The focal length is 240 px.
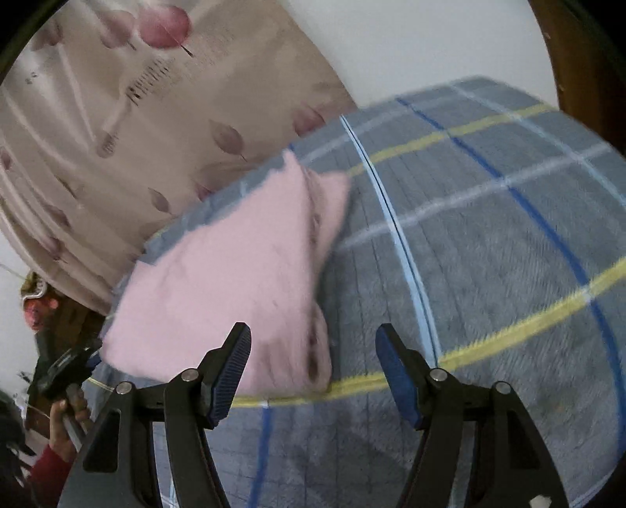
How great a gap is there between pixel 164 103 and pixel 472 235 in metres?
0.501

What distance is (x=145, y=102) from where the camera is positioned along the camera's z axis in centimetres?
29.5

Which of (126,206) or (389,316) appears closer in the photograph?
(389,316)

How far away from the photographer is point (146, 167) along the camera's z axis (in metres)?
0.438

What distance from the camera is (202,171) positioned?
45.6 cm

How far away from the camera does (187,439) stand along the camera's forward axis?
4.5 centimetres

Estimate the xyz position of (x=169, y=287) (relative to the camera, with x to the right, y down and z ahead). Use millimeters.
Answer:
(-179, 29, 263)

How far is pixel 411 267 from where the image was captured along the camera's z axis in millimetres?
142

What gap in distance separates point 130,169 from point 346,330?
61.7 cm

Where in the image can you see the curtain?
(117, 117)

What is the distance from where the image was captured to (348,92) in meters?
0.335

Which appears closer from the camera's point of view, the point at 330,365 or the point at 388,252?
the point at 330,365

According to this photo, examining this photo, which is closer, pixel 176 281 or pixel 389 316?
pixel 389 316

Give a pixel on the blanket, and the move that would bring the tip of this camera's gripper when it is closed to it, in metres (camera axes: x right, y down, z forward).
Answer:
(489, 254), offset (0.104, -0.042, -0.015)

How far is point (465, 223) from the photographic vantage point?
0.136 meters

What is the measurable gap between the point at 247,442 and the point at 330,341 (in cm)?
8.9

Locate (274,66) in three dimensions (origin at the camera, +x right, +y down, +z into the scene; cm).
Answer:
(-6.2, -33.1, 29.7)

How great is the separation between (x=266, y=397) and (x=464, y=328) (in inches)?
4.92

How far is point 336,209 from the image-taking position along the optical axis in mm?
198
